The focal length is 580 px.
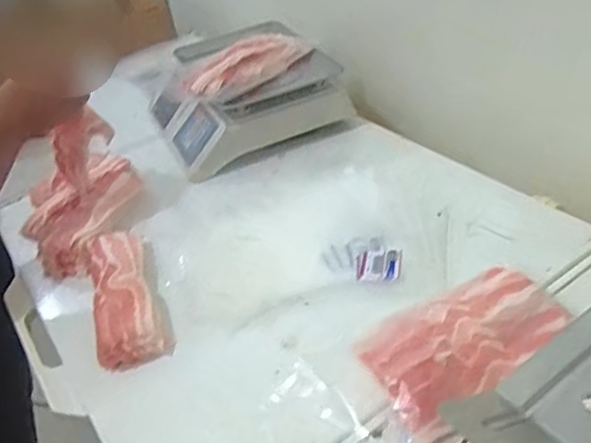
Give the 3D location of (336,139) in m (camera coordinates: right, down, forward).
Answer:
(0.070, -0.140, 1.002)

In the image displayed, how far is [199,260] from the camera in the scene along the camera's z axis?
2.629 feet

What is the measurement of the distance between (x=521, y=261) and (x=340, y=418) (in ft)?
1.055

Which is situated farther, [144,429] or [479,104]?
[479,104]

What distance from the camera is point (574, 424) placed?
44.7 centimetres

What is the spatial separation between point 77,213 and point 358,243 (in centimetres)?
45.1

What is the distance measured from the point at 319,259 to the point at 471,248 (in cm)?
20.1

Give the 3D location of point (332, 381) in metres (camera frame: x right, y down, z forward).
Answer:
(0.040, 0.171, 0.623)

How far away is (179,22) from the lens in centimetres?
194.5

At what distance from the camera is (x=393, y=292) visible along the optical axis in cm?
72.4

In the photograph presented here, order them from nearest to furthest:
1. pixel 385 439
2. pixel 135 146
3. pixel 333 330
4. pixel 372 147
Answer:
pixel 385 439, pixel 333 330, pixel 372 147, pixel 135 146

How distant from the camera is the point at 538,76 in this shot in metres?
0.945

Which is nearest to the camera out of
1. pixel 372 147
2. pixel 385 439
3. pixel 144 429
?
pixel 385 439

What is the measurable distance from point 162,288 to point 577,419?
50.1 cm

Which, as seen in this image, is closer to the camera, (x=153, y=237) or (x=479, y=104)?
(x=153, y=237)

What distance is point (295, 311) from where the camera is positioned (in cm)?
71.8

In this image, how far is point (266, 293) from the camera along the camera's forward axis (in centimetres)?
74.5

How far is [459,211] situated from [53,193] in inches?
25.61

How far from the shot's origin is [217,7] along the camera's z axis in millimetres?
1993

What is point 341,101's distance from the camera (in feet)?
3.396

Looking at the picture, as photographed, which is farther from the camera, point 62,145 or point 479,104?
point 479,104

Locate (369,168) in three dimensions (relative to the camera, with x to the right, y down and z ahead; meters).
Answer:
(0.117, -0.084, 0.922)

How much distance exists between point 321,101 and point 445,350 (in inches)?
21.80
